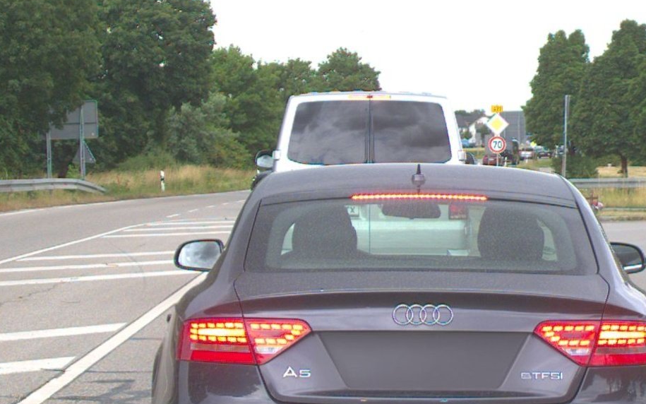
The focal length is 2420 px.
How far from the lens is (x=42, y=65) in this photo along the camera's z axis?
2985 inches

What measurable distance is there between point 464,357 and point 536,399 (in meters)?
0.26

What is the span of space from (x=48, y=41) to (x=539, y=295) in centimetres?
6856

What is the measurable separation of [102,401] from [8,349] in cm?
338

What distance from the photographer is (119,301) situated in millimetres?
22503

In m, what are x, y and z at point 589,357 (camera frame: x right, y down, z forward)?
(0.82, 0.48, 7.48)

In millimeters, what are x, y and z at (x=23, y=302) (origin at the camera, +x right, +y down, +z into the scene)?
(-2737, 916, 22306)

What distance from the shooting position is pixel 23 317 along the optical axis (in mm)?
20452

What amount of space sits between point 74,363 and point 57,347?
141 centimetres

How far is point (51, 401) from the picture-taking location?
14.0 m

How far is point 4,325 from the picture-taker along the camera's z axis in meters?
19.8

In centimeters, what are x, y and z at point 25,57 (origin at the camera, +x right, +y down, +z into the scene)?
(-923, -446, 7569)

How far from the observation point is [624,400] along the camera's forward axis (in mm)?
7470

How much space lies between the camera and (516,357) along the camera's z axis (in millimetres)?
7486

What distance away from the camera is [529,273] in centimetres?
796

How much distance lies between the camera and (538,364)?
7489 mm

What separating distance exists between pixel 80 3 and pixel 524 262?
71.0 metres

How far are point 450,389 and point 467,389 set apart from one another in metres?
0.06
